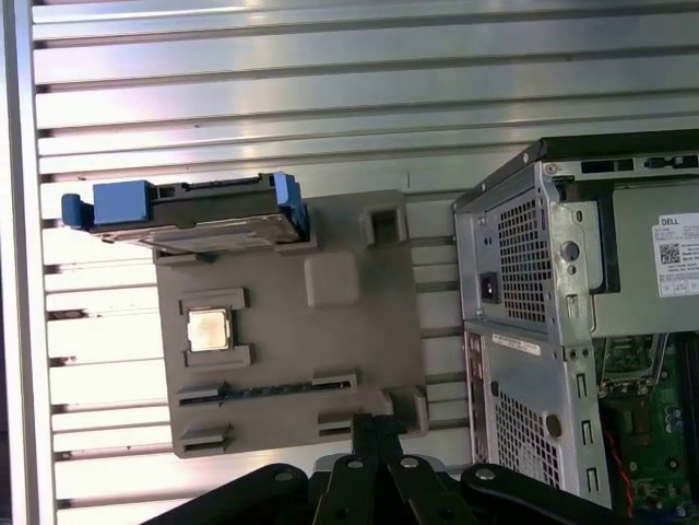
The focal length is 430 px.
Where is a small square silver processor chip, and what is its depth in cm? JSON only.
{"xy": [206, 329], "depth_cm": 35.2}
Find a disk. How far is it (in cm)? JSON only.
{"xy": [186, 213], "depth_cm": 22.1}
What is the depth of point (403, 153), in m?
0.382
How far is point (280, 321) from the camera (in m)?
0.366
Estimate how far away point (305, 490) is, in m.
0.105
